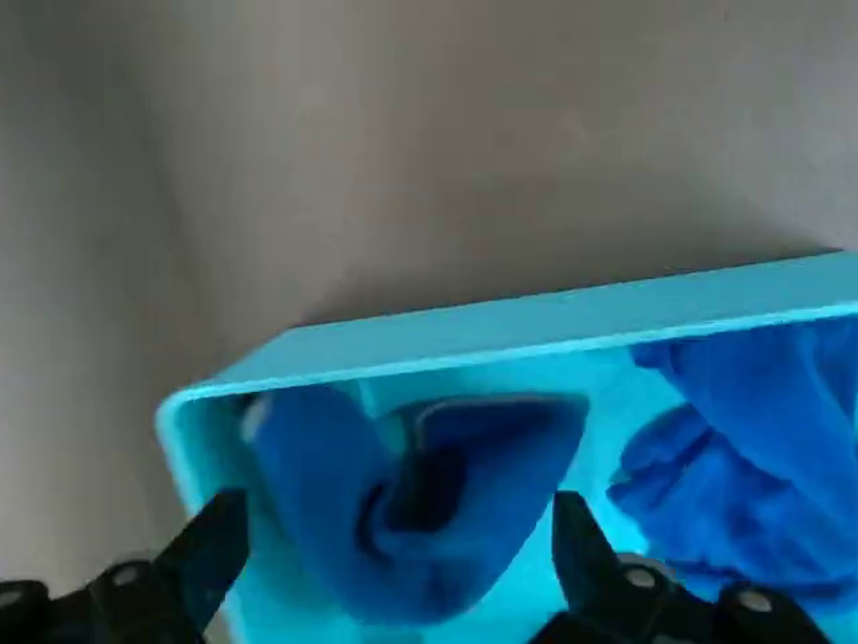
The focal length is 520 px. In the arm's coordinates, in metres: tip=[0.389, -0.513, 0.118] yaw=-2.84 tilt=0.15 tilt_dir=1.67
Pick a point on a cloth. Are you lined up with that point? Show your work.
Cloth: at (406, 537)
Where the gripper would land: (425, 366)
Error right in the picture ≈ -0.005 m
Error up in the picture ≈ -0.050 m
Picture right, in the arm's axes = (cos(yaw), sin(yaw)) = (cos(-2.84), sin(-2.84)) = (-0.955, -0.297)
Picture up, in the arm's axes = (-sin(yaw), cos(yaw)) = (0.297, -0.955)
Move = error right × picture right + error up × picture up = -0.005 × (-0.955, -0.297) + (-0.050) × (0.297, -0.955) = (-0.010, 0.049) m
New position = tip + move = (0.389, -0.513) + (-0.010, 0.049) = (0.379, -0.464) m
Length of the move = √((-0.010)² + 0.049²) = 0.050 m
Lined up (within 0.02 m)? 0.050 ≥ 0.02, so no
